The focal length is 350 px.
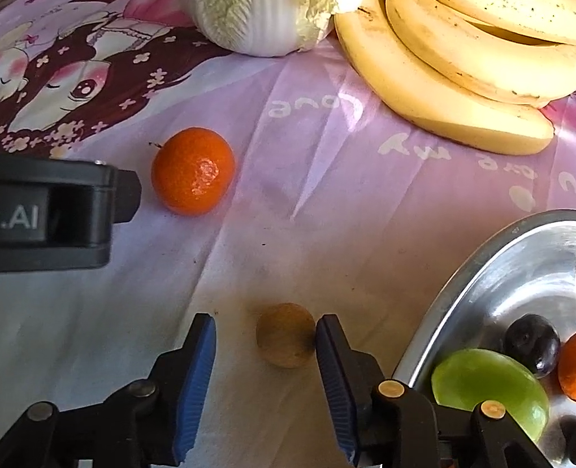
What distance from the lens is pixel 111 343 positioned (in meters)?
0.133

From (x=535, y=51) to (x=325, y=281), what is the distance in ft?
0.617

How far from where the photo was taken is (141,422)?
6.6cm

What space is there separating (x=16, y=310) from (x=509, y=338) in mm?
238

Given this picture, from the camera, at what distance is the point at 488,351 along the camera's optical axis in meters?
0.114

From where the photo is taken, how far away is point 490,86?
15.9cm

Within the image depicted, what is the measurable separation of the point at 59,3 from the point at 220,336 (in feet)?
1.386

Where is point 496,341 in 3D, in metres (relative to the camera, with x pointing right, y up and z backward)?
(0.098, -0.049, -0.135)

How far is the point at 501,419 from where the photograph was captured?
0.209ft

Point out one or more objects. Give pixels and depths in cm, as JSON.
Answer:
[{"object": "small round brown longan", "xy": [286, 336], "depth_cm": 12.4}, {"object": "steel bowl", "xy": [470, 285], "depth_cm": 11.6}, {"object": "green apple", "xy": [490, 384], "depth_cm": 10.3}]

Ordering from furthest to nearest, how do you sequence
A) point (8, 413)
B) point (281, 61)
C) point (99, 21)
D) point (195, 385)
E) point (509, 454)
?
point (99, 21), point (281, 61), point (8, 413), point (195, 385), point (509, 454)

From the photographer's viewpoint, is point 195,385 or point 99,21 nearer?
point 195,385

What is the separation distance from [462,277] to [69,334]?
6.65 inches

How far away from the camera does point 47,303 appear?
5.45 inches

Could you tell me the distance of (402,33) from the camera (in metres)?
0.166

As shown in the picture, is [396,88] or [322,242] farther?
[396,88]

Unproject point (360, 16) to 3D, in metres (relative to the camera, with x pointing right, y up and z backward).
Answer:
(0.045, 0.127, -0.172)

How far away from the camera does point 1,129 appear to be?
0.642 ft
